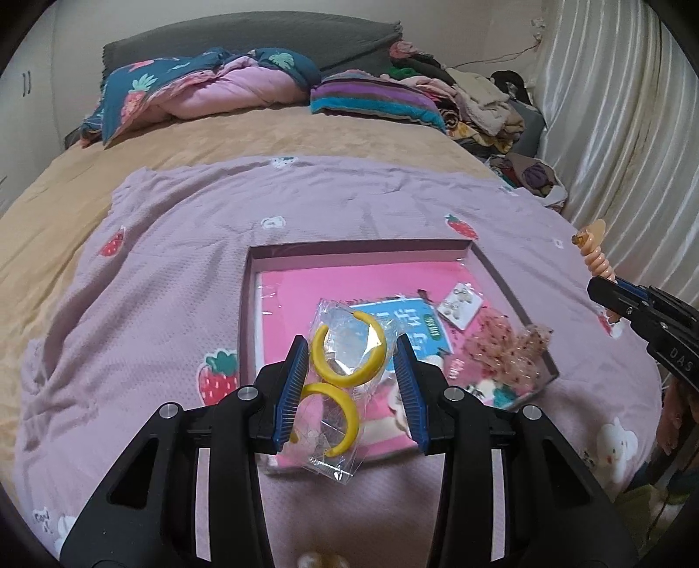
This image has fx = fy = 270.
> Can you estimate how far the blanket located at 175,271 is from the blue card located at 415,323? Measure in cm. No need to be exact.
That's roughly 28 centimetres.
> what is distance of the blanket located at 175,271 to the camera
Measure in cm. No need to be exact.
Its depth is about 26 centimetres.
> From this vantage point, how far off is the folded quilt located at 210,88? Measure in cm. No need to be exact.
Approximately 76 centimetres.
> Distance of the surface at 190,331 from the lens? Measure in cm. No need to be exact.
Its depth is about 23 centimetres.
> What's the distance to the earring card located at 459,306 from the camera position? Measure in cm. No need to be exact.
Somewhere near 29 centimetres.
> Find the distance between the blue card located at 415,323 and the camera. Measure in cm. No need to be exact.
It's 28 centimetres away.
